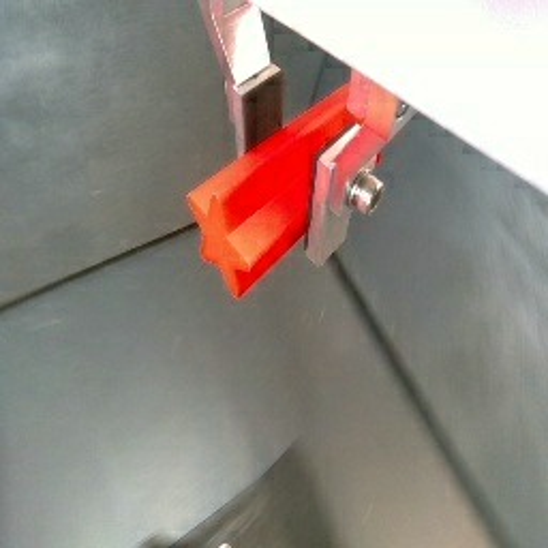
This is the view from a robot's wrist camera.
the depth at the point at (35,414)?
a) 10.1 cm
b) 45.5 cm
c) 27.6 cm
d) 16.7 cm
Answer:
c)
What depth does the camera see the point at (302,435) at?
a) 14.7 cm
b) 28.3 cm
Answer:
b)
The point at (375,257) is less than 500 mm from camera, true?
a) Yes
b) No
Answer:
a)
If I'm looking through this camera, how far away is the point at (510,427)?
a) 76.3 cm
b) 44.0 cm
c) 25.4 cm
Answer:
c)
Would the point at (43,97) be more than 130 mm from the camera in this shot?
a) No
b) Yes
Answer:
b)
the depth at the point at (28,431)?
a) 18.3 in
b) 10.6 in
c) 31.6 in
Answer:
b)
